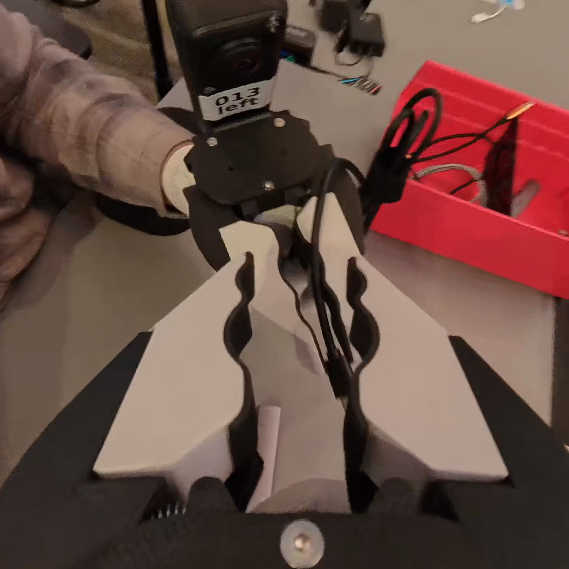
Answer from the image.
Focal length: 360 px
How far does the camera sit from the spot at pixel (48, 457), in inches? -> Approximately 2.5 in
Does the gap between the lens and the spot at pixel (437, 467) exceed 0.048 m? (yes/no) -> Yes
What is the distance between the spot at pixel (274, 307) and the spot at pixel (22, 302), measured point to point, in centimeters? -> Approximately 30.8 cm
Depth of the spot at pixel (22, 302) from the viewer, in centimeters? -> Approximately 36.3 cm
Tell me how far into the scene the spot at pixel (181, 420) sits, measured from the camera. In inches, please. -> Approximately 2.8 in
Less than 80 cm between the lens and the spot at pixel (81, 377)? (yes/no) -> Yes
